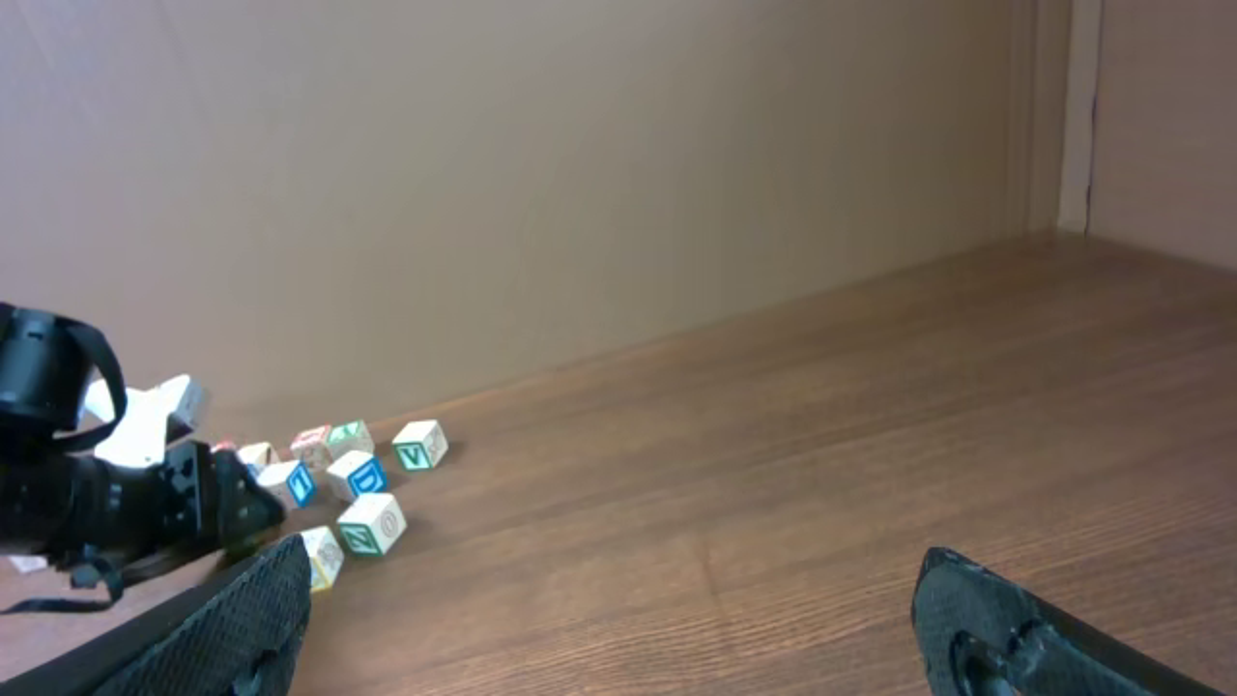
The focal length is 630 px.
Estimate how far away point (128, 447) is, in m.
0.397
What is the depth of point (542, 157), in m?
0.569
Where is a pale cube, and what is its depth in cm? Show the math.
Position in the image: (323, 544)
Opposite edges: (318, 529), (331, 587)
Apparent size = √((331 − 318)² + (587 − 529)²) = 59 px
True size ≈ 3.9 cm
Depth = focal length × true size ÷ apparent size = 630 × 3.9 ÷ 59 = 41.6 cm
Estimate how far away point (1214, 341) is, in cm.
42.2
